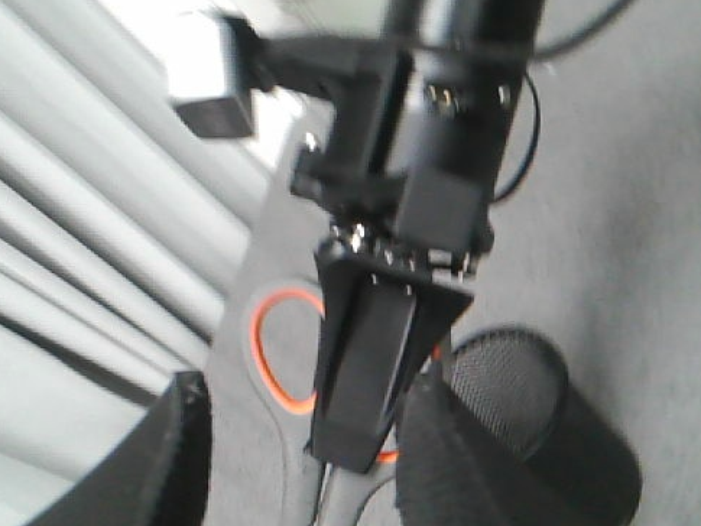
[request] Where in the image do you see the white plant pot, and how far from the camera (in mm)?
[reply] I'd need a view that shows the white plant pot, and this one doesn't.
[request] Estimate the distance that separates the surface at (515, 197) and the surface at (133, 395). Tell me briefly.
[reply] Best guess: 452mm.
